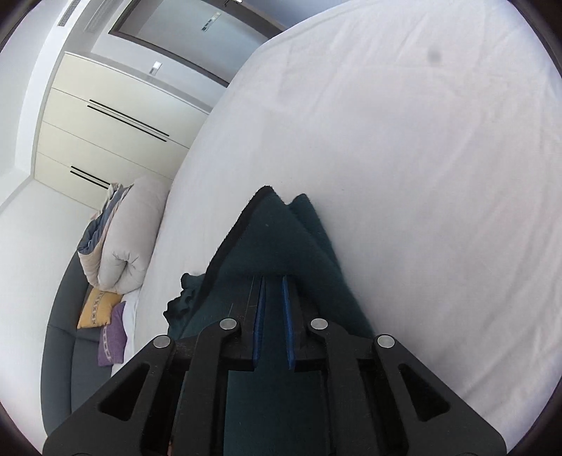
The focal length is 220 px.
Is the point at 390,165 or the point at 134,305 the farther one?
the point at 134,305

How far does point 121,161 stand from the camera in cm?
185.0

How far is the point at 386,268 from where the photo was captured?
0.305 ft

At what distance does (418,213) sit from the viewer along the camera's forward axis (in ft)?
0.286

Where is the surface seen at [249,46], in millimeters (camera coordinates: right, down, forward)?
(-346, -2547, 2203)

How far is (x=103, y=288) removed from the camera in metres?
1.116

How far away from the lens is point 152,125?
176.8 cm

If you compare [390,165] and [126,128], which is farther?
[126,128]

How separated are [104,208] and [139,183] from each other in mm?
293

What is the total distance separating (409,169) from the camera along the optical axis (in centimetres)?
9.7

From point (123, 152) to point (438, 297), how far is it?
2.572 m

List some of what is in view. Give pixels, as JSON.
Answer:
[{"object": "sweater", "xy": [281, 239]}]

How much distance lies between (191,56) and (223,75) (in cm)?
55.0

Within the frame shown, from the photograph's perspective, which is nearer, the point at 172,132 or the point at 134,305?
the point at 134,305

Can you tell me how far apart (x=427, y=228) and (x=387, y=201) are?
0.028 metres

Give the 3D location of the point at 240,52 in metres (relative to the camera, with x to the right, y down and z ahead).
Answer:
(-0.465, -2.419, 2.205)

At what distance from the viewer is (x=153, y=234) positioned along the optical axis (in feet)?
3.621

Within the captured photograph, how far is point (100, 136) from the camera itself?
1.580 meters
